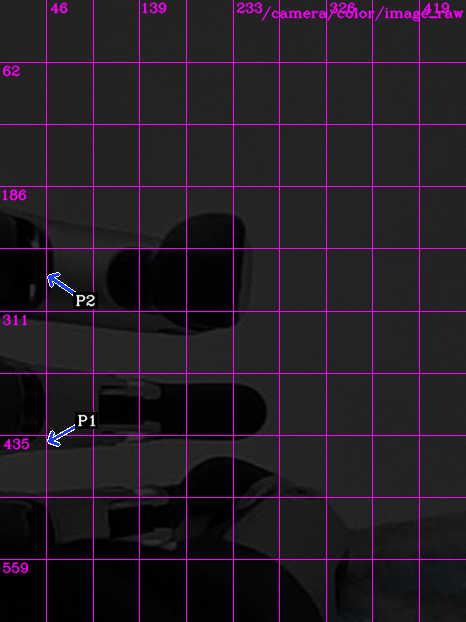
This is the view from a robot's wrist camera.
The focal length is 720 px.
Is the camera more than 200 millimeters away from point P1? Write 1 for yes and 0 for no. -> 0
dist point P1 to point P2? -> roughly 39 millimeters
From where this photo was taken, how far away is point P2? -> I'd estimate 130 millimeters.
